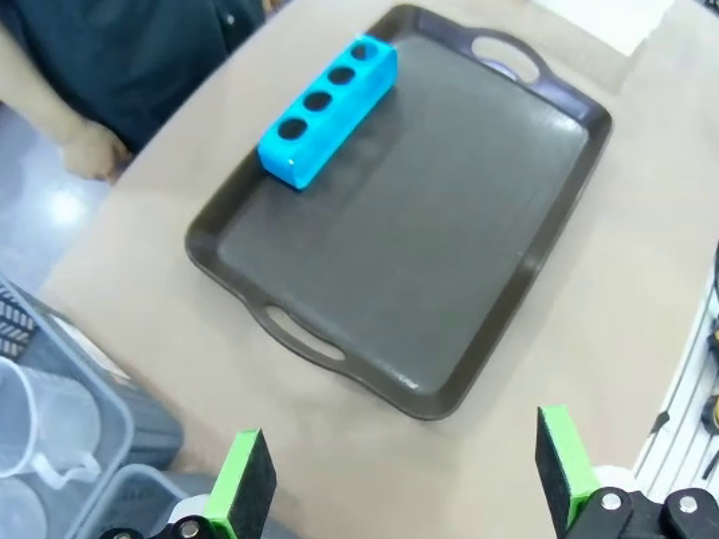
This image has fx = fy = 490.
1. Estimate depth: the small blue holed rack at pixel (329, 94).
About 437 mm.
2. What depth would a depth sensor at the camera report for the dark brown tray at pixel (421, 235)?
About 453 mm.
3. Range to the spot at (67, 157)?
About 600 mm.
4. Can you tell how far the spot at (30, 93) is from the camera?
About 490 mm.
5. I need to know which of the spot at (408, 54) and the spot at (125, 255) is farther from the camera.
The spot at (408, 54).
